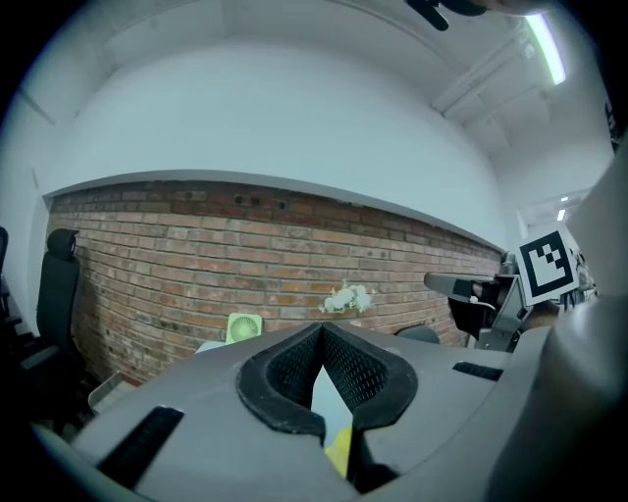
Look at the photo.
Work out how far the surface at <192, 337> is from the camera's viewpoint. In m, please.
Measured from the camera, the surface at <192, 337> is 0.471 m away.
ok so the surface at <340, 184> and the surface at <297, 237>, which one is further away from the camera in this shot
Of the surface at <340, 184> and the surface at <297, 237>, the one farther from the camera is the surface at <297, 237>.
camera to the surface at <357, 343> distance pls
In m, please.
Relative to the camera, the surface at <357, 343> sits at a depth of 0.076 m.
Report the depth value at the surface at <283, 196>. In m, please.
The distance between the camera and the surface at <283, 196> comes out to 0.635 m.
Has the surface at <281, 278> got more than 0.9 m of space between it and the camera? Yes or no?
No.
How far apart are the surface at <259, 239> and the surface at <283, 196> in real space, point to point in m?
The 3D distance between the surface at <259, 239> and the surface at <283, 196> comes to 0.219 m.
